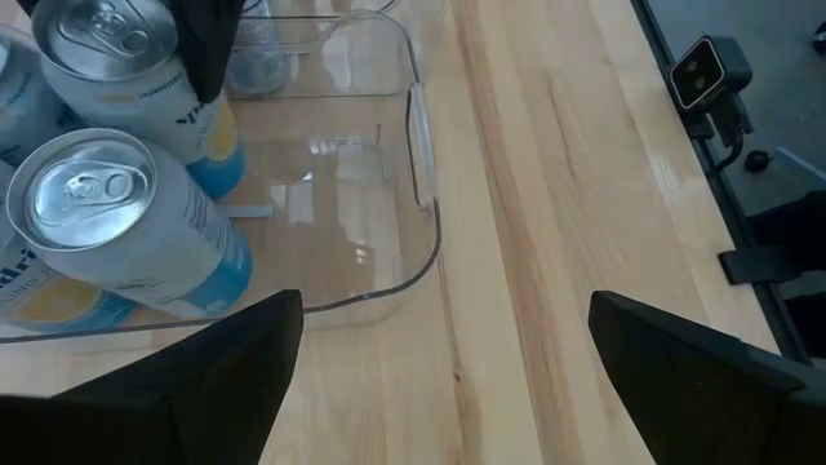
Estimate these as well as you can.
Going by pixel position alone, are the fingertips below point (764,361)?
no
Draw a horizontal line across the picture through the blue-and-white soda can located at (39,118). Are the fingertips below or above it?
below
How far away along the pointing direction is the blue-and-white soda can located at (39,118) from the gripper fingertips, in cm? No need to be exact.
~10 cm
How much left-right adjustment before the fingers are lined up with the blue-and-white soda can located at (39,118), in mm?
left 187 mm
